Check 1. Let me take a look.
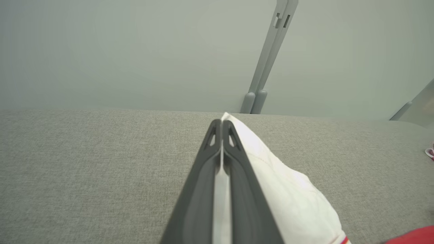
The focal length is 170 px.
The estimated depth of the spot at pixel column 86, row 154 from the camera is eighteen centimetres.
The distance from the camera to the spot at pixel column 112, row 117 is twenty-three centimetres.
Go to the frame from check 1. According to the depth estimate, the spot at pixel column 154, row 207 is fifteen centimetres from the camera.
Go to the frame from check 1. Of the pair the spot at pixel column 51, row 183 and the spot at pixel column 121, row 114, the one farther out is the spot at pixel column 121, row 114.
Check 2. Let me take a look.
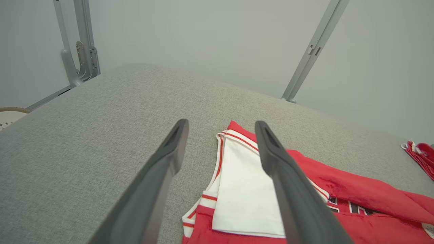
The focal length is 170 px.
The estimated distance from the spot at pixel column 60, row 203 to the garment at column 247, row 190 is twenty-one centimetres.
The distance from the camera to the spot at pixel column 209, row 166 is twenty-three centimetres.
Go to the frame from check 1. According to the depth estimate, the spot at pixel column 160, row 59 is forty-six centimetres from the camera.
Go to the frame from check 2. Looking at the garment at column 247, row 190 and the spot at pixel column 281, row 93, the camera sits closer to the garment at column 247, row 190.
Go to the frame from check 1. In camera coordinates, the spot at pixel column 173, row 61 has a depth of forty-seven centimetres.
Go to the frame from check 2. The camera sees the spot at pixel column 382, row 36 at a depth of sixty-two centimetres.
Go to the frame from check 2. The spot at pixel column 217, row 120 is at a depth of thirty-one centimetres.
